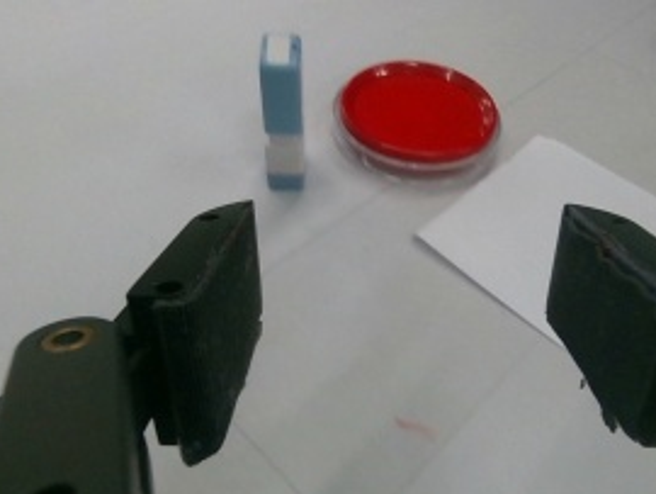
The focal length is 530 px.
The true width of the small blue stamp located at column 280, row 110 is 1.4 cm.
Lengthwise, the small blue stamp located at column 280, row 110 comes in at around 6.2 cm.
Along the camera's viewing axis, the small blue stamp located at column 280, row 110 is 19.6 cm out.
